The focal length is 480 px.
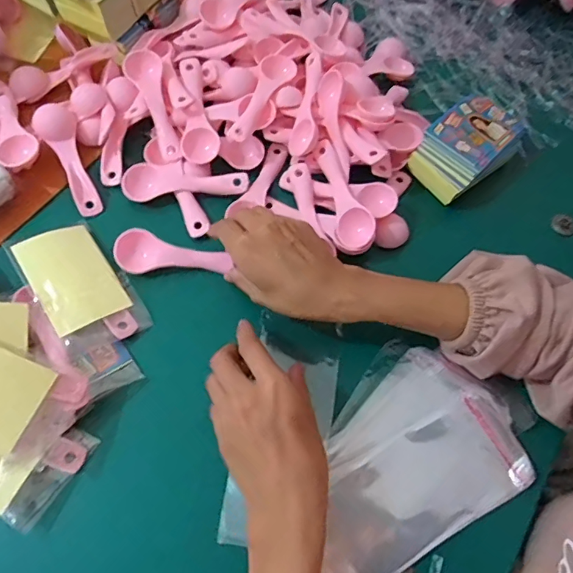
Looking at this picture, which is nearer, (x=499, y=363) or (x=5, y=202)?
(x=499, y=363)

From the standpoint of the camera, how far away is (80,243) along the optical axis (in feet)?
1.368

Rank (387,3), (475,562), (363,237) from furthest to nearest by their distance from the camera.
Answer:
(387,3)
(363,237)
(475,562)

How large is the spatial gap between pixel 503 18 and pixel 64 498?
2.186ft

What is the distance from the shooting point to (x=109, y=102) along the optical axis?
1.512 feet

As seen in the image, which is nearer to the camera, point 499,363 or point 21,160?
point 499,363

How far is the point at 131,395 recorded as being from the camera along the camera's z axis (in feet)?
1.255

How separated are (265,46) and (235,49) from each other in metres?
0.031

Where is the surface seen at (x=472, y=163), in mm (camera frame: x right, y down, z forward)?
(172, -114, 431)

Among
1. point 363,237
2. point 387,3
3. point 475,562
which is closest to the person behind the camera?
point 475,562

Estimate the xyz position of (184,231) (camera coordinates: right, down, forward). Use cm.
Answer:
(-9.2, -5.0, 43.7)

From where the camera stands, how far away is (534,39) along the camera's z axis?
1.790ft

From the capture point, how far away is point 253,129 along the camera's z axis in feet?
1.490

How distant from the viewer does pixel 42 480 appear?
35.1cm

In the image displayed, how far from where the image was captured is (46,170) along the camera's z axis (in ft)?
1.500

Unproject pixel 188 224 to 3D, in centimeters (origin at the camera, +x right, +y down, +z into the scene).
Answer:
(-8.9, -5.7, 43.9)

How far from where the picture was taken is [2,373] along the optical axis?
33.7cm

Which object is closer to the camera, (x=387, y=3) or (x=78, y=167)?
(x=78, y=167)

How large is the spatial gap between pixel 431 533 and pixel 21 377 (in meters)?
0.308

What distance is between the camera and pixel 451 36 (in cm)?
54.9

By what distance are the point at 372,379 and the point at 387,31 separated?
415mm

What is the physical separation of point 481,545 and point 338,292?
0.679 feet

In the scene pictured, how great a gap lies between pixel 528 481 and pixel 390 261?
20.9 cm
